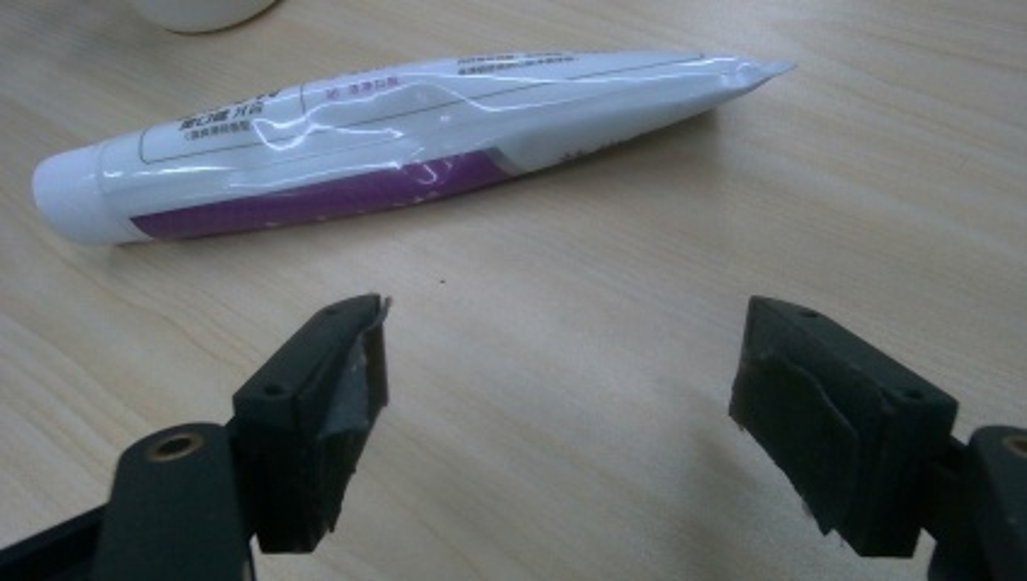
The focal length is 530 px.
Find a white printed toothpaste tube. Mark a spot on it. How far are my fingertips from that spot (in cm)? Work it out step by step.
Where the fingertips would meet: at (554, 320), depth: about 11.2 cm
White printed toothpaste tube: at (383, 139), depth: about 14.3 cm
Ahead = object depth - fingertip depth = 14.3 - 11.2 = 3.1 cm
Right of the fingertips: about -4.4 cm
Down from the fingertips: about -4.8 cm
Distance = sqrt(ahead^2 + right^2 + down^2) = sqrt(3.1^2 + (-4.4)^2 + (-4.8)^2) = 7.2 cm
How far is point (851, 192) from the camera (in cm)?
14.1
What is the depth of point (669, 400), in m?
0.123
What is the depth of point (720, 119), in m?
0.158
